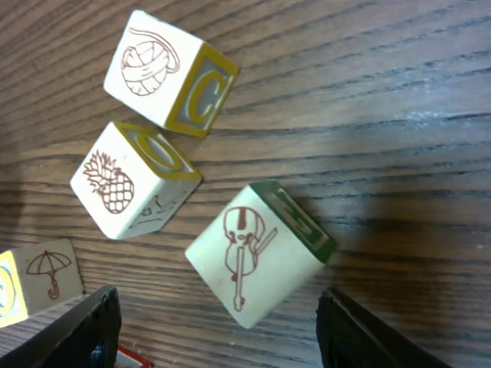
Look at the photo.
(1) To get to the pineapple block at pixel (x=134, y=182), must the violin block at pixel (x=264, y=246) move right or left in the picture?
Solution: Left.
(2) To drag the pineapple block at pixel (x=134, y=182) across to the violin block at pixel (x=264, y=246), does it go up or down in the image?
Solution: Down.
